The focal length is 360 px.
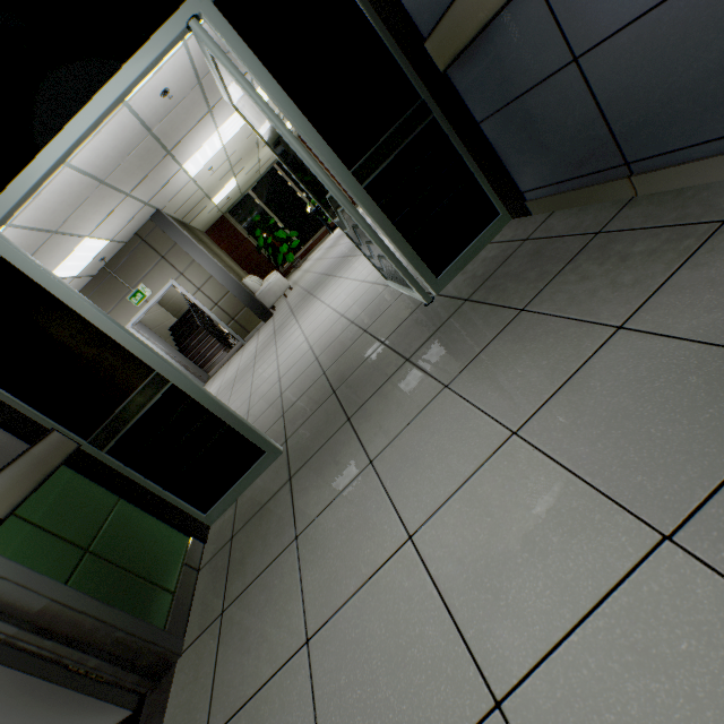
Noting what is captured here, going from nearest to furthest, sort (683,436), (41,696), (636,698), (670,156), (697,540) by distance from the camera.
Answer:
(636,698), (697,540), (683,436), (670,156), (41,696)

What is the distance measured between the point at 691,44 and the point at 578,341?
0.98 meters

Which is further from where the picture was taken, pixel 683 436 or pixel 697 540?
pixel 683 436

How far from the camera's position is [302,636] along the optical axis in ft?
4.16

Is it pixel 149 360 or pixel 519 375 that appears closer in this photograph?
pixel 519 375

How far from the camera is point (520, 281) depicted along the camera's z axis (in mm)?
1868

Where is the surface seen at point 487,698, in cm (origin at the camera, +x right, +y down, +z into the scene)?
(27, 73, 78)

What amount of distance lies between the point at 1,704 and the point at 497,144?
11.9ft

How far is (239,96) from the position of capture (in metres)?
2.31

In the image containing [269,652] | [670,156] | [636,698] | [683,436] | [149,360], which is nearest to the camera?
[636,698]

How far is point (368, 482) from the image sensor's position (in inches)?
63.3

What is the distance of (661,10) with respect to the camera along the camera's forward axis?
114 cm

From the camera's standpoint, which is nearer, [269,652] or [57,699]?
[269,652]

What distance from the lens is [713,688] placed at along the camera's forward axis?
0.59m

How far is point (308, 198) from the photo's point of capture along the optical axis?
1439 centimetres

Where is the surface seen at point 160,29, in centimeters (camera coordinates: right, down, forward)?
(-100, -165, 180)

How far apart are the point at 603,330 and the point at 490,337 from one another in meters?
0.51

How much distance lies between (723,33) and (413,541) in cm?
182

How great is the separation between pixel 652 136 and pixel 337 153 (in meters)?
1.53

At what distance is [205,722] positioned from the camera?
51.6 inches

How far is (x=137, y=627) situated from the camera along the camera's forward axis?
165 centimetres

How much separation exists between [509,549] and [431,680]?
0.37 meters

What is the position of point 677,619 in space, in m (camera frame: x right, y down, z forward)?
(0.58, 0.47, 0.67)
